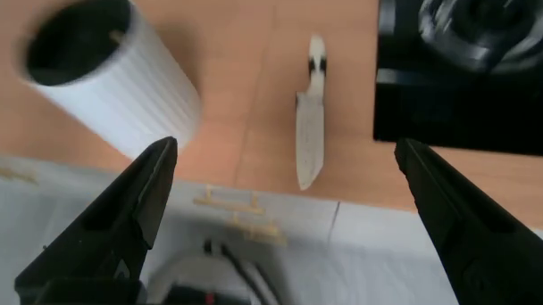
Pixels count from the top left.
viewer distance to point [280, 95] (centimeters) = 48.9
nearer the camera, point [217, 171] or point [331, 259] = point [217, 171]
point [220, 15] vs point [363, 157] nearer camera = point [363, 157]
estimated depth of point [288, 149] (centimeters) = 44.8
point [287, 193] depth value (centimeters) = 42.2
